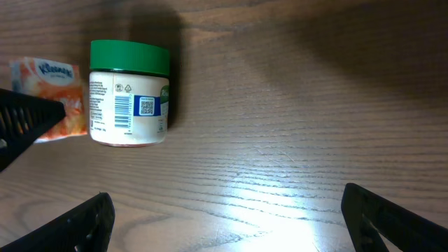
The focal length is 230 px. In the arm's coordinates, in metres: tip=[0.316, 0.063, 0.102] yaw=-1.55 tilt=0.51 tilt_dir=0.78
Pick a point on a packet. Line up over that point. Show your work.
Packet: pixel (45, 79)
Spot straight below the gripper: (269, 155)
Gap right in the image ~ -0.191 m
Gap up in the image ~ 0.068 m
Image right, in the arm's axes = (cos(yaw), sin(yaw)) = (cos(-1.55), sin(-1.55)) = (0.021, -1.000)
Image up, in the arm's axes = (-sin(yaw), cos(yaw)) = (1.000, 0.021)
Move = gap right * image right + gap up * image up = -0.191 * (0.021, -1.000) + 0.068 * (1.000, 0.021) = (0.064, 0.192) m
New position = tip + move = (0.316, 0.063) + (0.064, 0.192) = (0.380, 0.255) m
Length of the move = sqrt(0.064**2 + 0.192**2) = 0.202 m
Lined up before moving (within 0.02 m)? 0.202 >= 0.02, so no
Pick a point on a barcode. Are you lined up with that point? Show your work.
Barcode: pixel (123, 101)
Spot straight below the gripper: (269, 155)
Gap right in the image ~ -0.103 m
Gap up in the image ~ 0.047 m
Image right, in the arm's axes = (cos(yaw), sin(yaw)) = (cos(-1.55), sin(-1.55)) = (0.021, -1.000)
Image up, in the arm's axes = (-sin(yaw), cos(yaw)) = (1.000, 0.021)
Move = gap right * image right + gap up * image up = -0.103 * (0.021, -1.000) + 0.047 * (1.000, 0.021) = (0.045, 0.104) m
New position = tip + move = (0.316, 0.063) + (0.045, 0.104) = (0.361, 0.167) m
Length of the move = sqrt(0.045**2 + 0.104**2) = 0.113 m
Lined up (within 0.02 m)? 0.113 >= 0.02, so no
